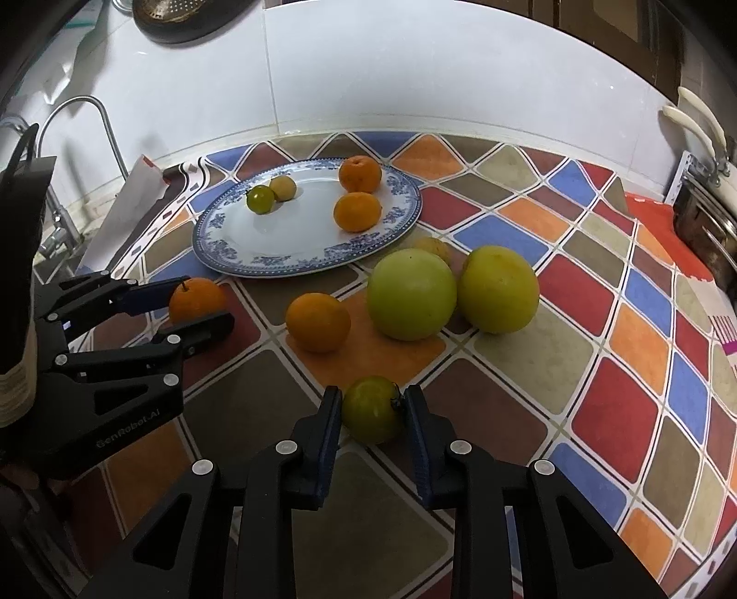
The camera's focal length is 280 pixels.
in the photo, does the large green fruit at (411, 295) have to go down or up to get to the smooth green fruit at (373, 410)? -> Down.
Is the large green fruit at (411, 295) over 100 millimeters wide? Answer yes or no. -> No.
